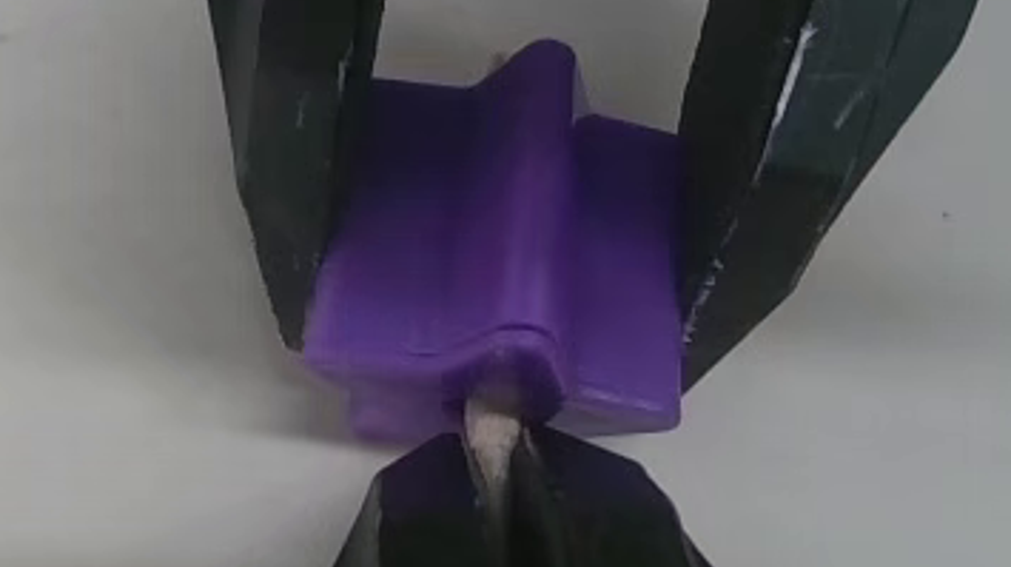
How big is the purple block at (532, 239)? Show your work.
Real size ≈ 2.8 cm
Edge pixels: (332, 243), (671, 237)
Apparent size = √((671 − 332)² + (243 − 237)²) = 339 px
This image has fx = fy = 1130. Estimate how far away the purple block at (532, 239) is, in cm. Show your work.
Distance = focal length × real size / apparent size = 1130 × 2.8 / 339 = 9.3 cm
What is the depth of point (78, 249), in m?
0.112
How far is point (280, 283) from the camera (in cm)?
9.2
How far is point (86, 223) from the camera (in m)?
0.113
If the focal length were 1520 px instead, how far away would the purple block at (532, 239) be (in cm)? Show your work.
Distance = focal length × real size / apparent size = 1520 × 2.8 / 339 = 12.6 cm
